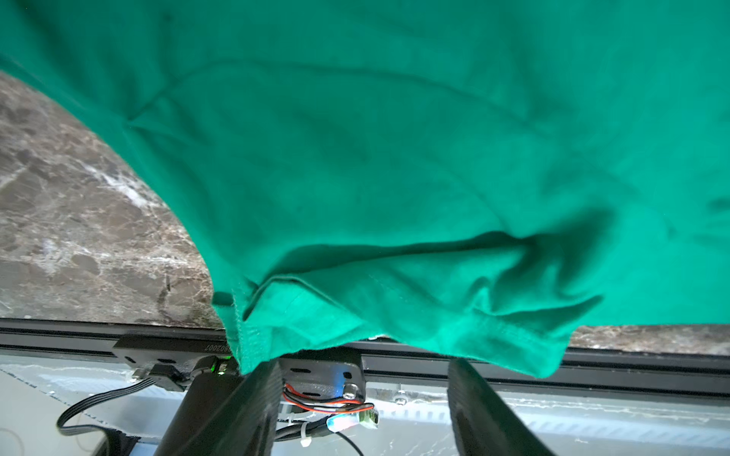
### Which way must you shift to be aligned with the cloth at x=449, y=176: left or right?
Should be right.

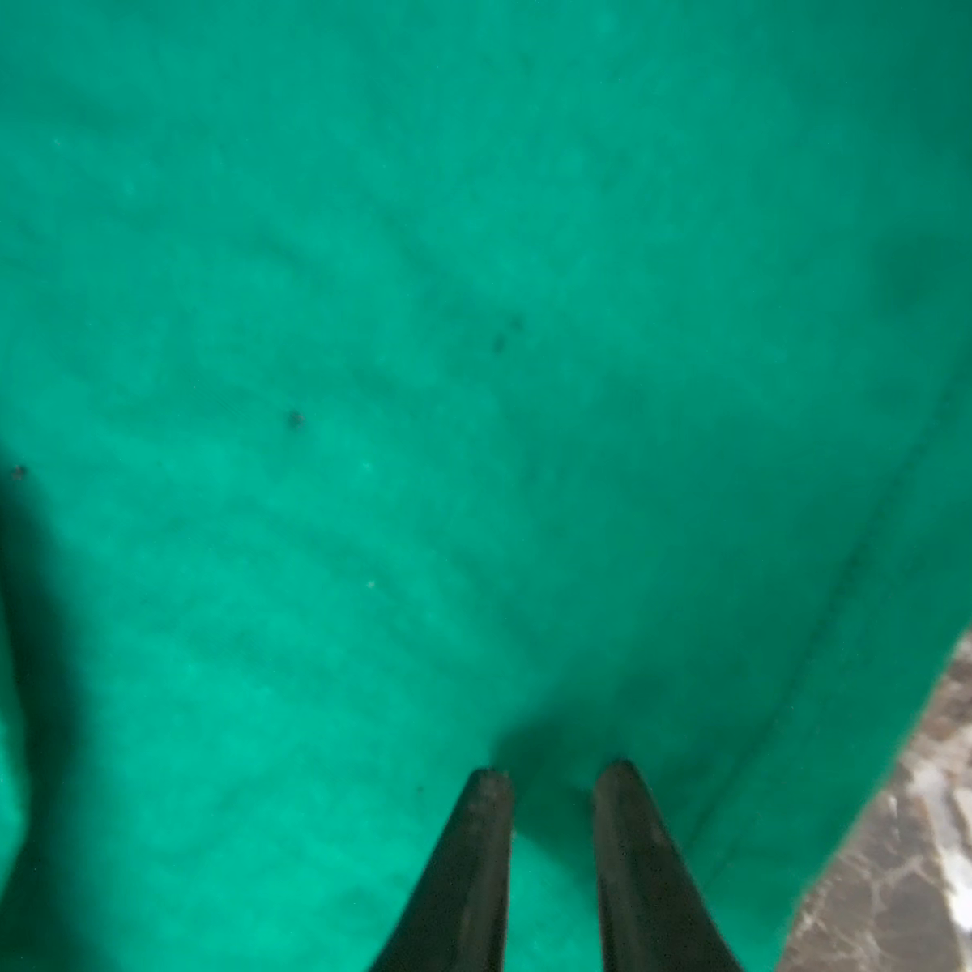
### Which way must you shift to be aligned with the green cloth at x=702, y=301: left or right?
Should be right.

